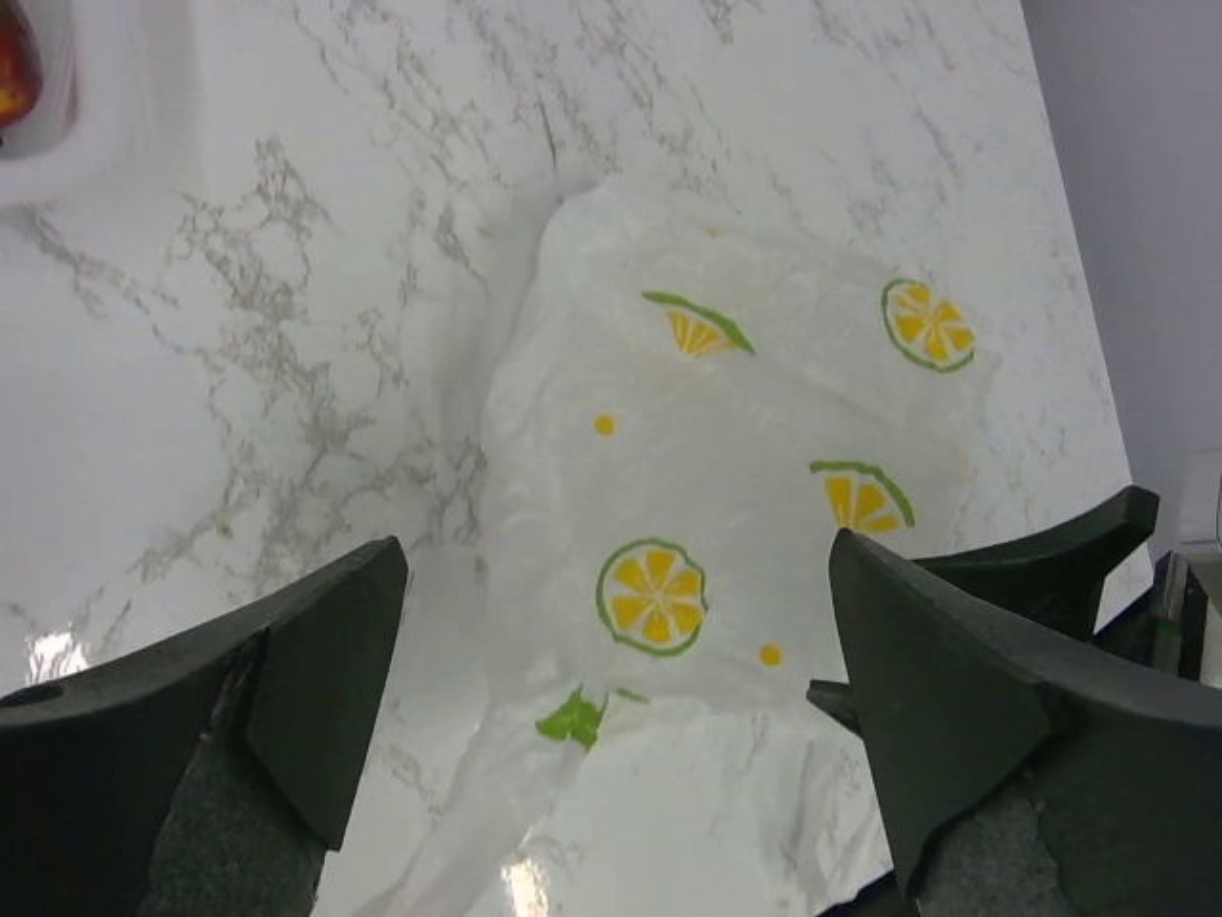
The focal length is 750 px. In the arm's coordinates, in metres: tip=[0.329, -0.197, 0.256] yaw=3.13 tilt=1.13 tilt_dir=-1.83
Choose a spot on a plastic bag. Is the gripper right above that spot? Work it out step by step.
Plastic bag: at (690, 444)
Where the gripper would land: (391, 585)
Error right in the picture: about 0.148 m
Error up in the picture: about 0.077 m
Picture right, in the arm's axes = (cos(yaw), sin(yaw)) = (cos(3.13), sin(3.13)) = (-1.000, 0.012)
Picture up, in the arm's axes = (-sin(yaw), cos(yaw)) = (-0.012, -1.000)
Move = error right * picture right + error up * picture up = 0.148 * (-1.000, 0.012) + 0.077 * (-0.012, -1.000) = (-0.149, -0.075) m
Target = tip + move = (0.329, -0.197) + (-0.149, -0.075) = (0.180, -0.272) m
Distance to move = sqrt((-0.149)^2 + (-0.075)^2) = 0.167 m
Lined up (within 0.02 m)? 0.167 >= 0.02, so no
